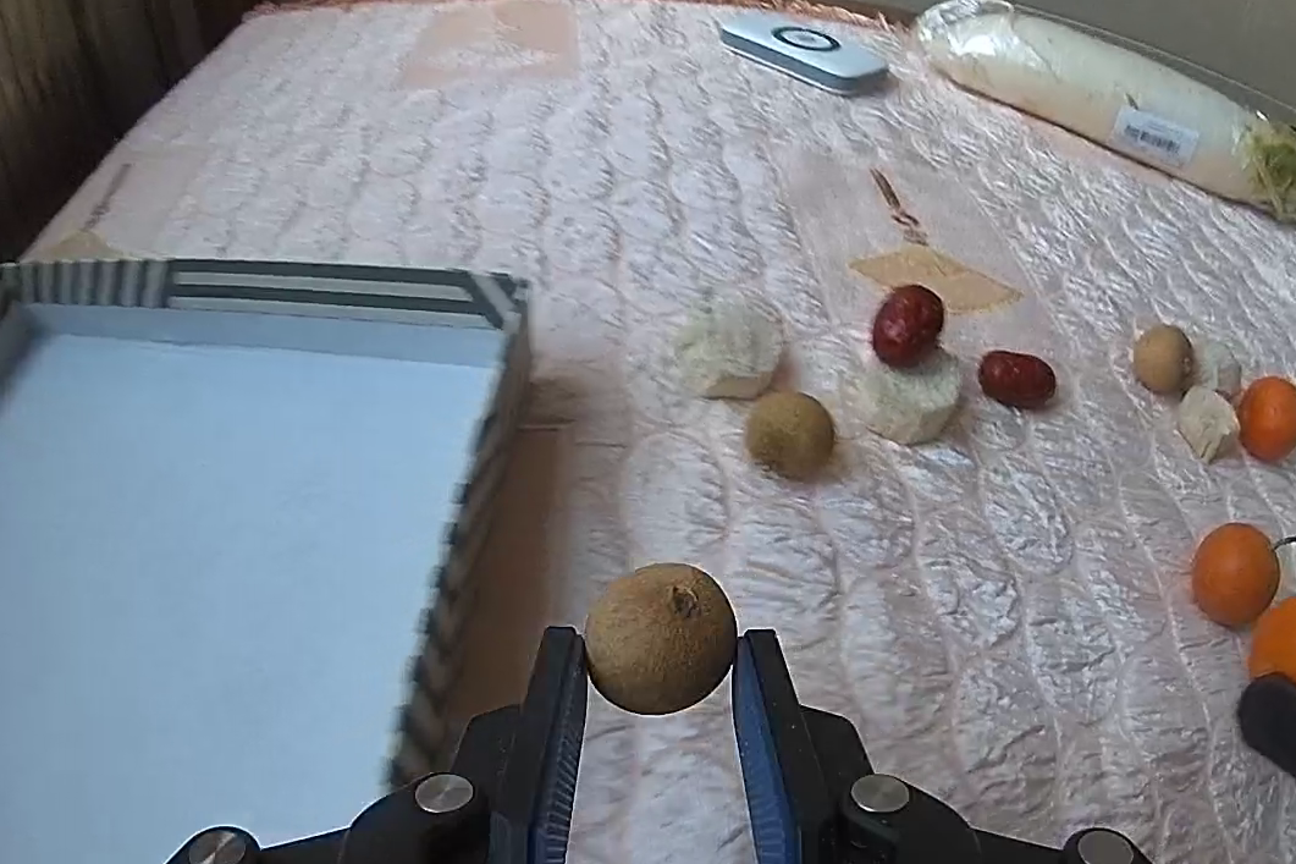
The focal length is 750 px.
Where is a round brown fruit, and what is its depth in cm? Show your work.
Position in the image: (661, 634)
Edges: (627, 574), (692, 704)
Size in the image = √((692 - 627)² + (704 - 574)²) = 145 px
Actual size ≈ 2.3 cm
Distance from the camera = focal length × actual size / size in the image = 750 × 2.3 / 145 = 11.9 cm
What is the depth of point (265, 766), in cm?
14.8
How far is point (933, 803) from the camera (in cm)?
7.5
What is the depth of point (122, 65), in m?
0.44
